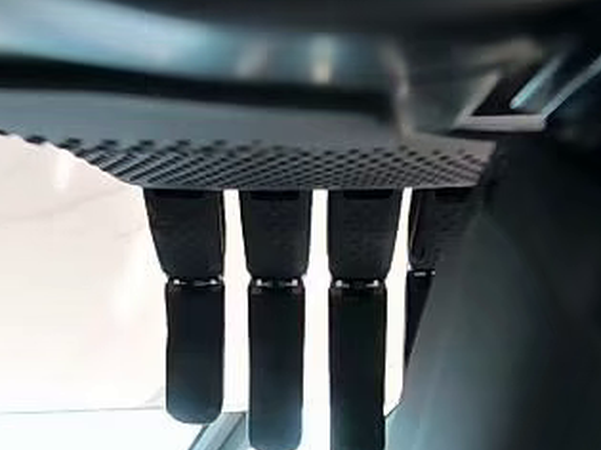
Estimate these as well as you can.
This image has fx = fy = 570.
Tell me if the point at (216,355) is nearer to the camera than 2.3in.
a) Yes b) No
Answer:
b)
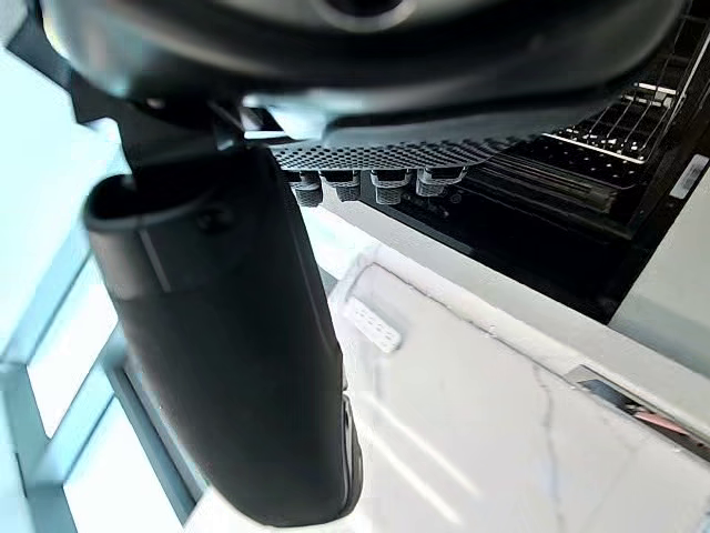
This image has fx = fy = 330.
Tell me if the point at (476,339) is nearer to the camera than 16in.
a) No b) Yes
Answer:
a)
